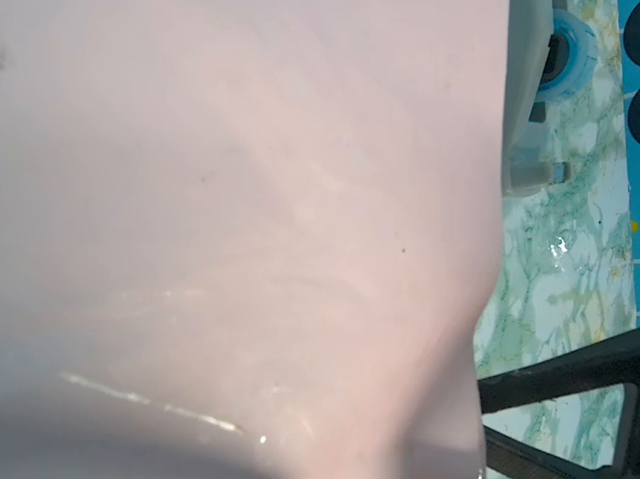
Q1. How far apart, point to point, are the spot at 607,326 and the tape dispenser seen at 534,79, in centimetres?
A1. Approximately 28.9 cm.

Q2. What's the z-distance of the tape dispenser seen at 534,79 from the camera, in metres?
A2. Depth: 0.275 m.

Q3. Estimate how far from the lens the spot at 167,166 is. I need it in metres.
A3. Depth: 0.074 m.

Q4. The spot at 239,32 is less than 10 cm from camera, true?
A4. yes

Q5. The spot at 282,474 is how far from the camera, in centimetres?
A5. Around 9.2 cm.

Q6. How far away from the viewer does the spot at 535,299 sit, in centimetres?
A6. 36.3 cm or so.

